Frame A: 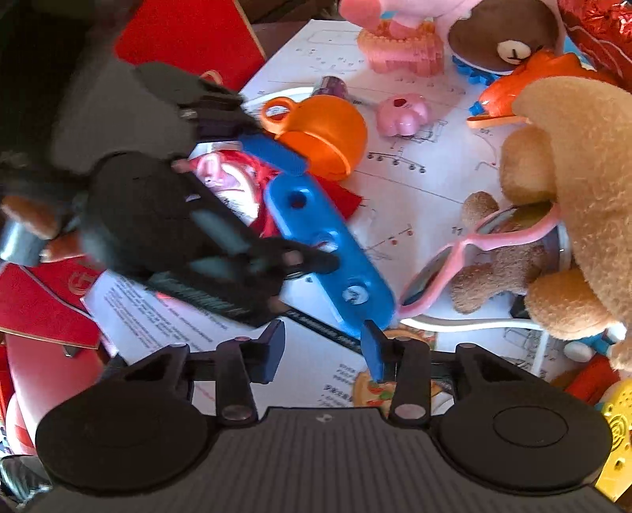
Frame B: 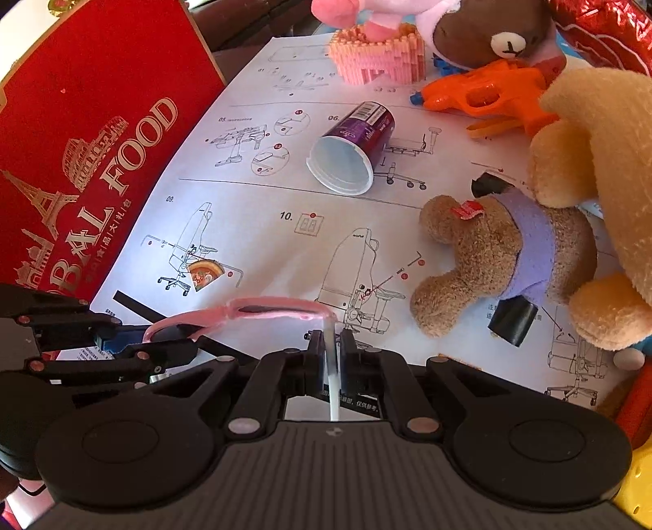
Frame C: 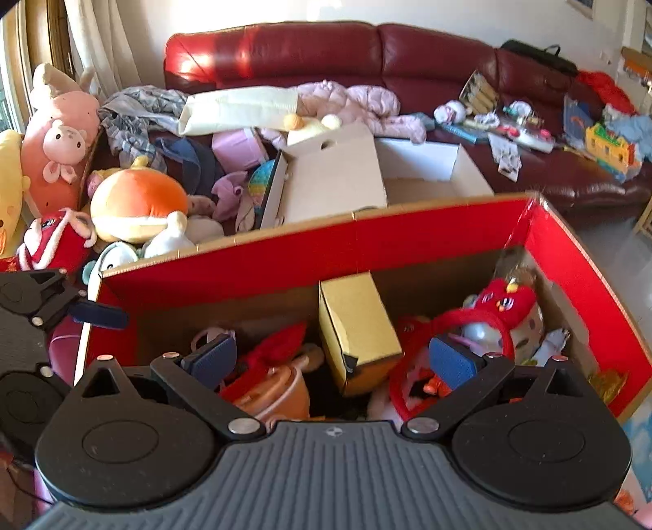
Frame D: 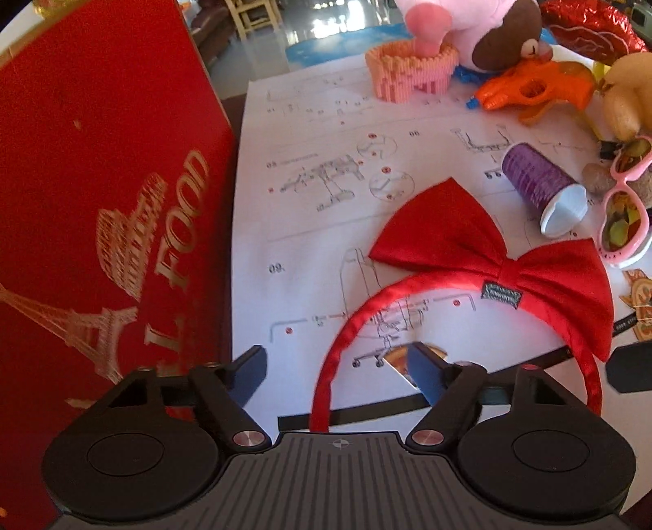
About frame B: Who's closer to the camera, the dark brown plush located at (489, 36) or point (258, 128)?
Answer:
The dark brown plush located at (489, 36).
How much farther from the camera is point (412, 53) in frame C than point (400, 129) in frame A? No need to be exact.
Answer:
882 millimeters.
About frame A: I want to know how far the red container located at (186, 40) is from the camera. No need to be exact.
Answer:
Approximately 245 millimeters.
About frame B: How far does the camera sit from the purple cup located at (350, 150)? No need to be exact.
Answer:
Approximately 180 millimeters.
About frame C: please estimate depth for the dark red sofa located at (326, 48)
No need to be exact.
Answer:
Approximately 1020 millimeters.
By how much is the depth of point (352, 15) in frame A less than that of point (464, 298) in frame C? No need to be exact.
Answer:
209 millimeters.
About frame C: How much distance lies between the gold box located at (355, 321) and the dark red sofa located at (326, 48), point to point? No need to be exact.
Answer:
Approximately 1197 millimeters.
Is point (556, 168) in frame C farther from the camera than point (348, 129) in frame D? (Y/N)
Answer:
Y.
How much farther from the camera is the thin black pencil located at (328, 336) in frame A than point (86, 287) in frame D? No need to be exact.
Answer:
83 millimeters.
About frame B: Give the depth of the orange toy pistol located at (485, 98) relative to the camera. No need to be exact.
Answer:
Approximately 189 millimeters.
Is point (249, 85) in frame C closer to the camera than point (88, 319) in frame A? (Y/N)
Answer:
N.
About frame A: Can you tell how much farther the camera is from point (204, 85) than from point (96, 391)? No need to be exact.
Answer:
Approximately 59 millimeters.
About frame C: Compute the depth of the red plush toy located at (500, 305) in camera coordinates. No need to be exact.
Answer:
Approximately 268 millimeters.
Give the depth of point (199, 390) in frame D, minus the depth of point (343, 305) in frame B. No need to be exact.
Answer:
-103 millimeters.
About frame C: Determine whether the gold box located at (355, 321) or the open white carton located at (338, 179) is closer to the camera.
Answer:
The gold box.
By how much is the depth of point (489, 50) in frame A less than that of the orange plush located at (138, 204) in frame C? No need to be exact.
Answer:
262 millimeters.
